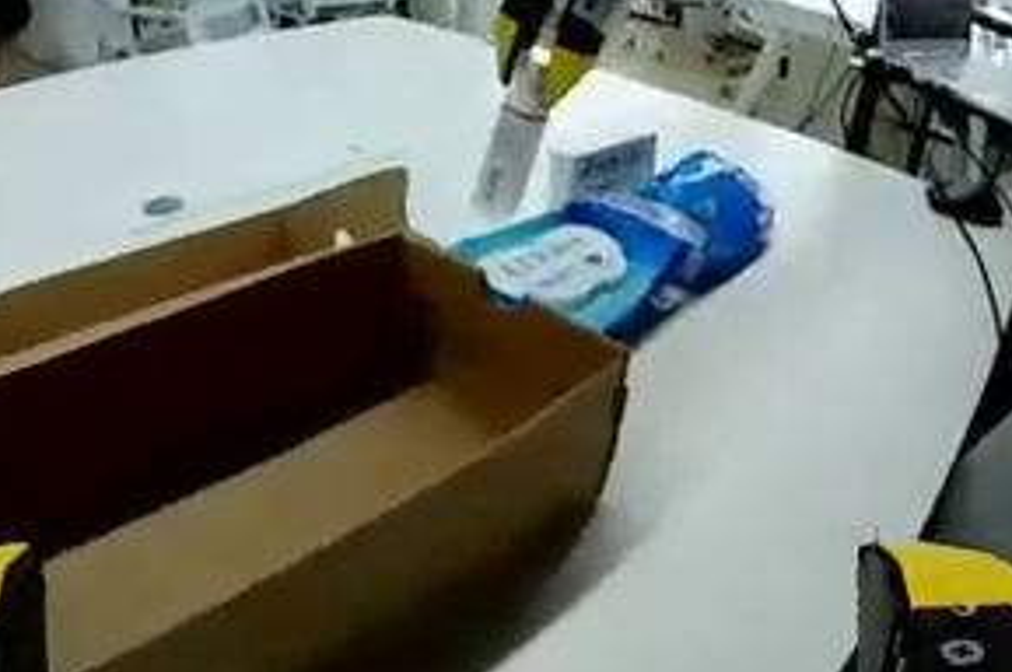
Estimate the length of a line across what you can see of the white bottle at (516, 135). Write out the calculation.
True size ≈ 12.2 cm
Edges: (490, 215), (545, 49)
Size in the image = sqrt((545 - 490)^2 + (215 - 49)^2) = 175 px
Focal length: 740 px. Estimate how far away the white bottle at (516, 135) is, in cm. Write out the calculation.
Depth = focal length * true size / size in the image = 740 * 12.2 / 175 = 51.6 cm
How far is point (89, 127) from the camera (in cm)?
80.1
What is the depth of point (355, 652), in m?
0.244
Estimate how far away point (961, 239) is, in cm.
62.3
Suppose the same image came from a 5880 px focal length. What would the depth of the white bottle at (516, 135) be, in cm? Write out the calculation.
Depth = focal length * true size / size in the image = 5880 * 12.2 / 175 = 409.9 cm
